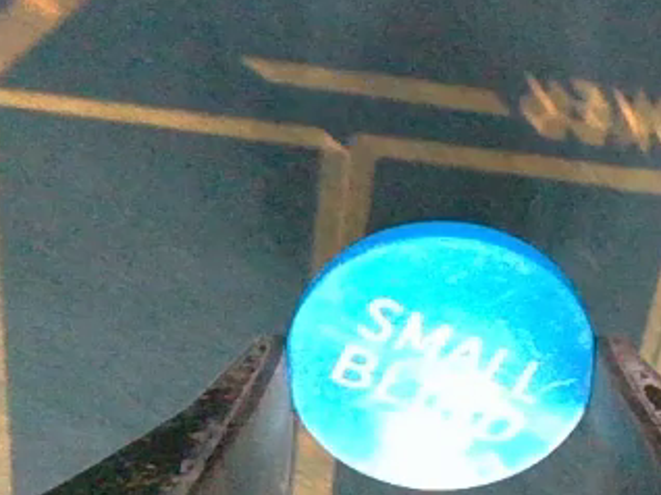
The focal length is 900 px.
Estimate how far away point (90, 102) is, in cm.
14.4
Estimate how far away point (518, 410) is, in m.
0.14
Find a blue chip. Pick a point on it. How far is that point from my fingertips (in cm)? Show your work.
Where the fingertips would meet: at (449, 354), depth ≈ 14.9 cm
Blue chip: at (441, 329), depth ≈ 13.3 cm
Ahead = object depth − fingertip depth = 13.3 − 14.9 = -1.6 cm
Right of the fingertips ≈ -0.1 cm
Down from the fingertips ≈ -0.6 cm
Distance = √(ahead² + right² + down²) = √((-1.6)² + (-0.1)² + (-0.6)²) = 1.7 cm
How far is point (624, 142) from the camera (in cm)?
15.4
